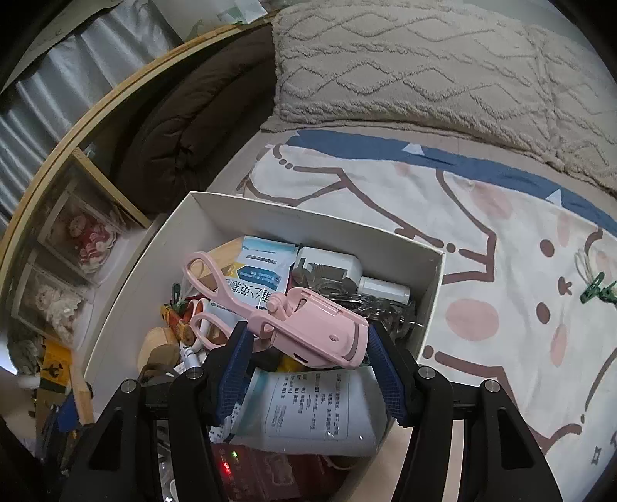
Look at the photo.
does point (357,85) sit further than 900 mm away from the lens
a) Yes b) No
b
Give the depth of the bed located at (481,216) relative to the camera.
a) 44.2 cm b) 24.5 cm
b
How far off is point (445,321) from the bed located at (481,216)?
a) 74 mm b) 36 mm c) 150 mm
c
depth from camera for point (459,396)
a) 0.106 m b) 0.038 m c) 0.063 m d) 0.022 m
c
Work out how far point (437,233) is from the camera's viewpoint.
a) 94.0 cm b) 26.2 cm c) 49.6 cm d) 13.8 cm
b
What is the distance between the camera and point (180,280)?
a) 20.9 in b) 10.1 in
b
